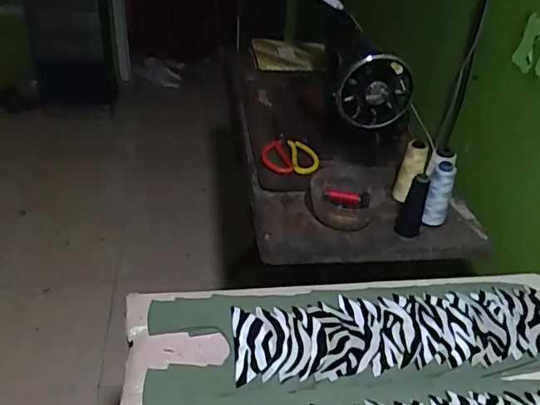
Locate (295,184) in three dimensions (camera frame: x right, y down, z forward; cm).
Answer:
(4.6, -3.2, 95.4)

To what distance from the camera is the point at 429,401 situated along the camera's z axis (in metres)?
0.608

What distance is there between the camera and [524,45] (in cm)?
84.5

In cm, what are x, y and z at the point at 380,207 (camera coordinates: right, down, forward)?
(18.6, 0.8, 88.2)

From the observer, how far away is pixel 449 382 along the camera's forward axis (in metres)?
0.631

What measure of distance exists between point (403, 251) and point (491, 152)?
280mm

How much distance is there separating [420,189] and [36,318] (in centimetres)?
118.9

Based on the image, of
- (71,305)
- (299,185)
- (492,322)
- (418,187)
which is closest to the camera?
(492,322)

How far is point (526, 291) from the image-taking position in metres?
0.755

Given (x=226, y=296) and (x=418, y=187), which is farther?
(x=418, y=187)

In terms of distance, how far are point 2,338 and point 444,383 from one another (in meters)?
1.269

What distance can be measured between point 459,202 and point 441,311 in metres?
0.329

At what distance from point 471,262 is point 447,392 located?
0.298 metres

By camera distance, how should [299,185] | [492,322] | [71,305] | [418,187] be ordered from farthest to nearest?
[71,305]
[299,185]
[418,187]
[492,322]

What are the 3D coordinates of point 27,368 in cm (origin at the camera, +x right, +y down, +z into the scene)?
(-64.9, 44.5, 140.1)

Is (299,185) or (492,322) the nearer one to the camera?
(492,322)

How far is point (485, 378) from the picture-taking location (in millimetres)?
642

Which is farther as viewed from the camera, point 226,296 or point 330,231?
point 330,231

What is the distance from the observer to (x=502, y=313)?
0.720 m

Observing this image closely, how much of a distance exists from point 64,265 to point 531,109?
134.2 cm

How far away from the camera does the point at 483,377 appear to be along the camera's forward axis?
64.3 centimetres

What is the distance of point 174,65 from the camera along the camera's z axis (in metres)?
2.509

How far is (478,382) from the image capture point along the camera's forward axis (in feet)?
2.078
